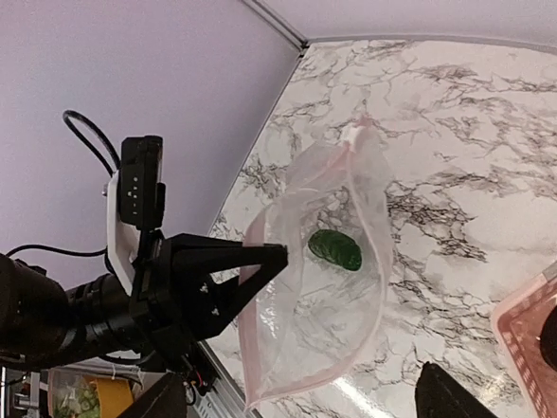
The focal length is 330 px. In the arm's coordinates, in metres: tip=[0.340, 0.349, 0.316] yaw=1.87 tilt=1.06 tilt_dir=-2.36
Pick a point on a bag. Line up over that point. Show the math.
Bag: pixel (312, 322)
Where the gripper would land: (474, 355)
Offset right in the image ≈ -0.231 m
Offset up in the image ≈ 0.071 m
Image right, in the arm's axes = (cos(yaw), sin(yaw)) = (cos(1.87), sin(1.87)) = (-0.295, 0.956)
Image up, in the arm's axes = (-sin(yaw), cos(yaw)) = (-0.956, -0.295)
Move = offset right · image right + offset up · image up = -0.231 · (-0.295, 0.956) + 0.071 · (-0.956, -0.295) = (0.000, -0.242) m
New position = tip + move = (0.340, 0.349) + (0.000, -0.242) = (0.340, 0.107) m
Distance to move = √(0.000² + (-0.242)²) = 0.242 m
Lined up before moving (within 0.02 m)? 0.242 ≥ 0.02, so no
